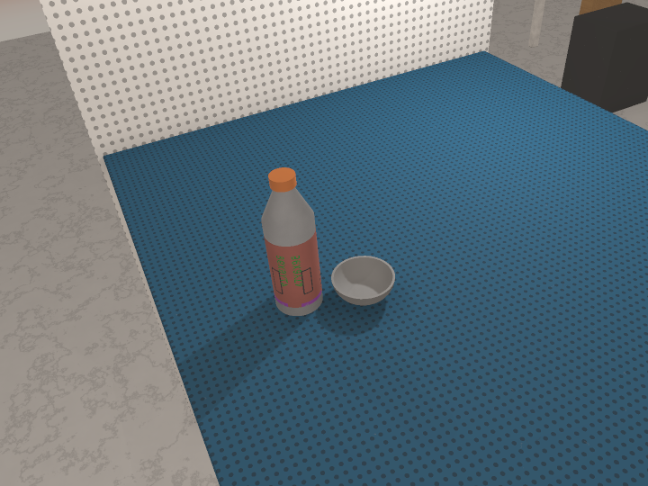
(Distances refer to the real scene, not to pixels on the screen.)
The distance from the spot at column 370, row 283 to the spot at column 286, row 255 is 146 mm.
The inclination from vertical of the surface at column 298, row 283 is 0 deg.
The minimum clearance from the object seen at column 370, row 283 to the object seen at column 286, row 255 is 13 mm.
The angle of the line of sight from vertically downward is 51 deg.
